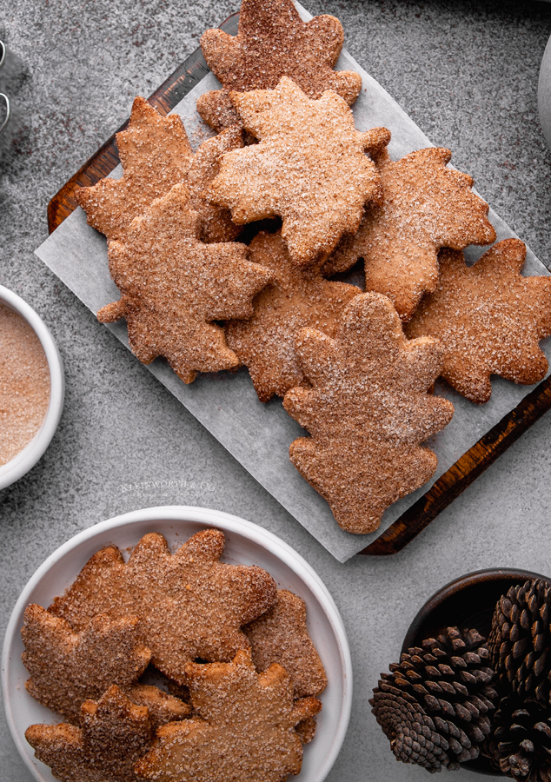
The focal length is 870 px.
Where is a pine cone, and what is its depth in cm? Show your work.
Pixel: (437, 700)
Opposite edges: (413, 761), (468, 631)
Span in the image = sqrt((468 - 413)**2 + (761 - 631)**2) = 141 px
Actual span ~ 5.9 cm
Distance = focal length * actual span / span in the image = 870 * 5.9 / 141 = 36.4 cm
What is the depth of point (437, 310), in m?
0.41
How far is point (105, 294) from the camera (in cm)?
42.6
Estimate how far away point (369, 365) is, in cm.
39.5
